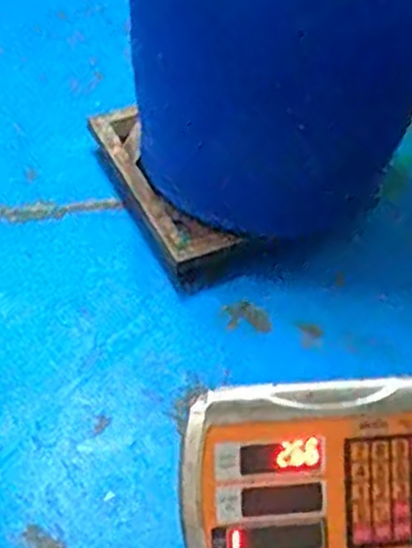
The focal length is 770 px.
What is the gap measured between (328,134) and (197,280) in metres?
0.398

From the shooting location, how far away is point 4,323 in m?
1.583

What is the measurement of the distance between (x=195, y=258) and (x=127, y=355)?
0.247 m

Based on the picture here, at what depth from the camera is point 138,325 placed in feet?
5.143

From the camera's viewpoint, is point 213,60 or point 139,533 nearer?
point 139,533

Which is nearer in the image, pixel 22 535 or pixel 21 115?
pixel 22 535

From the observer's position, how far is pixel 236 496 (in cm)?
63.6

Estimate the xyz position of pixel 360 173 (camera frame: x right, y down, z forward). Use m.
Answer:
(0.314, -0.205, 1.550)

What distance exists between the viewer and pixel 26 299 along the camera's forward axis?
1.618m

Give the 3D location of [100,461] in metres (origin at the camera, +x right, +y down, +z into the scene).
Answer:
(-0.185, 0.329, 1.357)

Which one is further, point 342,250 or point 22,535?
point 342,250

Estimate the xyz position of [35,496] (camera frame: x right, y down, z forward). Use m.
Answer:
(-0.290, 0.377, 1.315)

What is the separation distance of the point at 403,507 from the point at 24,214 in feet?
4.156

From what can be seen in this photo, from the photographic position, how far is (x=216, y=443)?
0.628 metres

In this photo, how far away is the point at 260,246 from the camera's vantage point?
159.2cm

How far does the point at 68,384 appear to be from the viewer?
1475mm

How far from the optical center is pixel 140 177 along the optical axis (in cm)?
168.7

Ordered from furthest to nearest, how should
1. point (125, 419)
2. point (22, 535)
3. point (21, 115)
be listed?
1. point (21, 115)
2. point (125, 419)
3. point (22, 535)

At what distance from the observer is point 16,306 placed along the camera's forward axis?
1.606m

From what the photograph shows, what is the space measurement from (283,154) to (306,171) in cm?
5.9

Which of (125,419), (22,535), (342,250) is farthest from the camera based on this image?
(342,250)

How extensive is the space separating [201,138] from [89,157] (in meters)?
0.424

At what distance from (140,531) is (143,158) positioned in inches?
29.78
